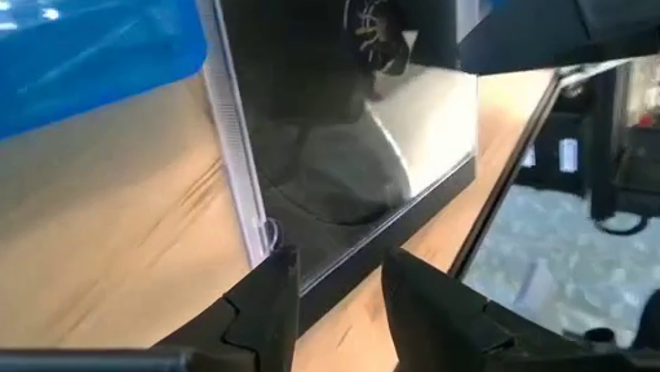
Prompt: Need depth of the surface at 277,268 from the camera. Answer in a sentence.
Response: Its depth is about 8.9 cm.

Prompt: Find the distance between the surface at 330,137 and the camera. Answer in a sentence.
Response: I'd say 13.2 cm.

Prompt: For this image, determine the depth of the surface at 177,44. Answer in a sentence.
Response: It's roughly 8.4 cm from the lens.

